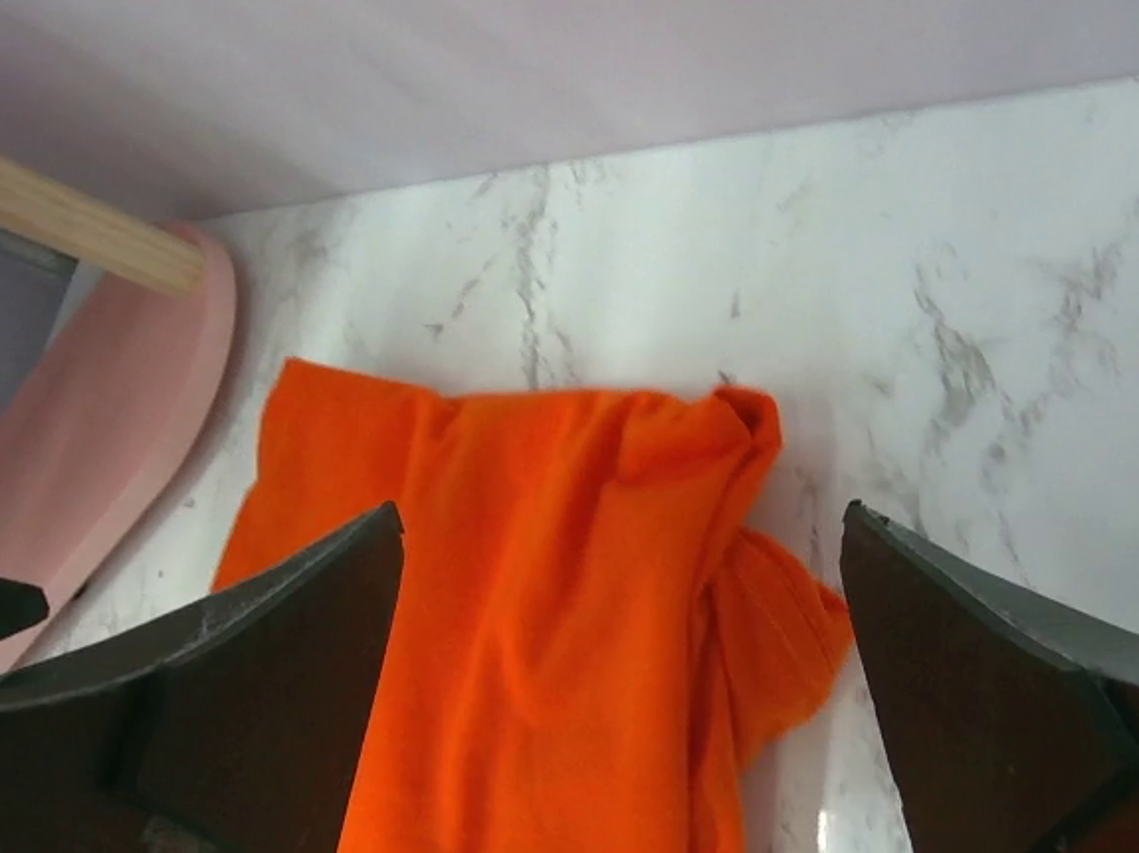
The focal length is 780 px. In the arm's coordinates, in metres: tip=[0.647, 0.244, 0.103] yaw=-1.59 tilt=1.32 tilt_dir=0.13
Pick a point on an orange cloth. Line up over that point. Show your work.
Orange cloth: at (605, 646)
Where the gripper would land: (717, 572)
Error right in the image ≈ -0.031 m
Error up in the image ≈ -0.015 m
Image right, in the arm's axes = (cos(yaw), sin(yaw)) = (cos(-1.59), sin(-1.59)) = (-0.019, -1.000)
Image up, in the arm's axes = (-sin(yaw), cos(yaw)) = (1.000, -0.019)
Move = error right · image right + error up · image up = -0.031 · (-0.019, -1.000) + (-0.015) · (1.000, -0.019) = (-0.014, 0.031) m
New position = tip + move = (0.647, 0.244) + (-0.014, 0.031) = (0.633, 0.275) m
Length of the move = √((-0.014)² + 0.031²) = 0.034 m
Lined up to begin with (within 0.02 m)? 0.034 ≥ 0.02, so no
